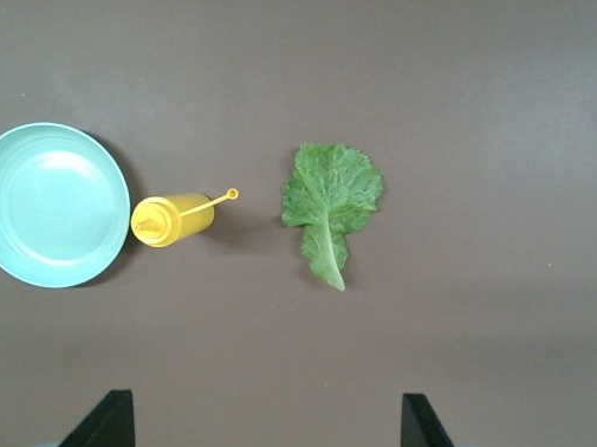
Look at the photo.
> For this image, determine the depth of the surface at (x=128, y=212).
It's about 0.549 metres away.
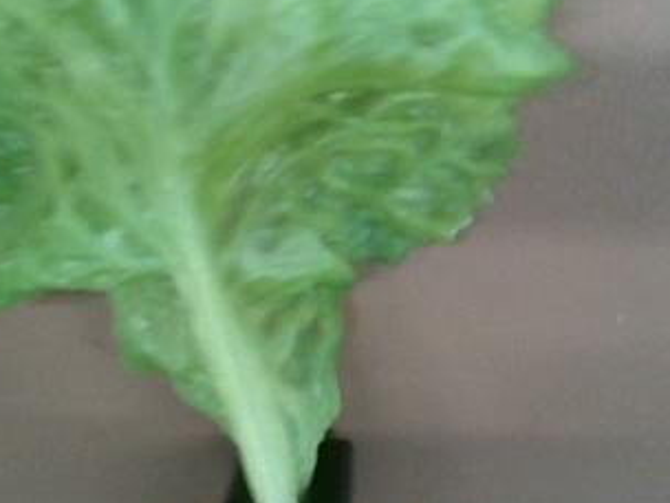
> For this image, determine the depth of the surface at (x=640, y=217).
It's about 0.147 metres away.
